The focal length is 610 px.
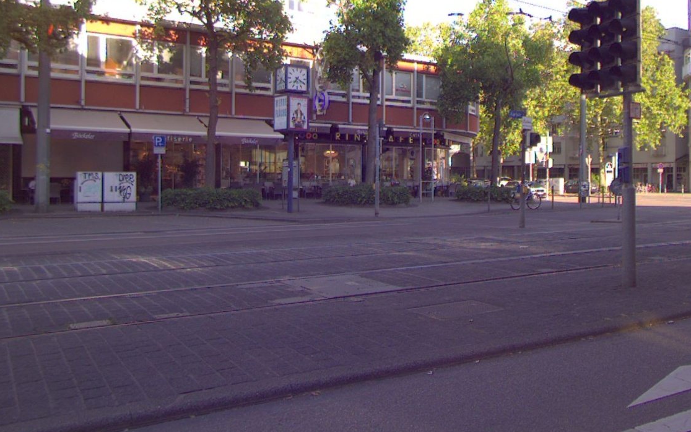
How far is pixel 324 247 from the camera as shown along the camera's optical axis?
10916mm

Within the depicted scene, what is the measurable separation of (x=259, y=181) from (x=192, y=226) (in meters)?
13.6

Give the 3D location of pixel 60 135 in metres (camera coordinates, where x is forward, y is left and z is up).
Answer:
(27.36, 12.71, 3.48)

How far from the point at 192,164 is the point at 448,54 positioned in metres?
14.3

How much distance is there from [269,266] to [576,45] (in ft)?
16.6

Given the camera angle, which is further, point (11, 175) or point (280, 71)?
point (11, 175)

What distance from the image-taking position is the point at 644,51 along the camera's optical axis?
67.0 meters

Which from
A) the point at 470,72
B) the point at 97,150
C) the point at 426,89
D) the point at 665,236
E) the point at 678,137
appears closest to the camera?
the point at 665,236

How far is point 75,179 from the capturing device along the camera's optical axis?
2222 cm

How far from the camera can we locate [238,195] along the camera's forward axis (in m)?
23.9

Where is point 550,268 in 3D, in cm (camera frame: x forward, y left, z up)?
(864, -289, -71)

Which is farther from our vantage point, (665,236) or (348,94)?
(348,94)

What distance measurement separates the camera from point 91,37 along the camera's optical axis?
28.7 meters

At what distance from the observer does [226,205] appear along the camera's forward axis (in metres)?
23.6

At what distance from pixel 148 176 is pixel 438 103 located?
15.4 m

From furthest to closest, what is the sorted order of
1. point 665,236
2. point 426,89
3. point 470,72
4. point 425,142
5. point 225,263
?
1. point 425,142
2. point 426,89
3. point 470,72
4. point 665,236
5. point 225,263

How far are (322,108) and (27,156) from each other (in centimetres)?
1399

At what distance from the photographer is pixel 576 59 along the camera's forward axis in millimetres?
7541

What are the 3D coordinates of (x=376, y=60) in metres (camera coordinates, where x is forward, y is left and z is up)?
(33.86, -1.75, 8.43)

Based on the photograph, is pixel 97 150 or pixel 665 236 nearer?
pixel 665 236

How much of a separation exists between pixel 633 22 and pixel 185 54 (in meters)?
24.3

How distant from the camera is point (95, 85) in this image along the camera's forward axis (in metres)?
26.2

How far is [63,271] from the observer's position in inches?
326
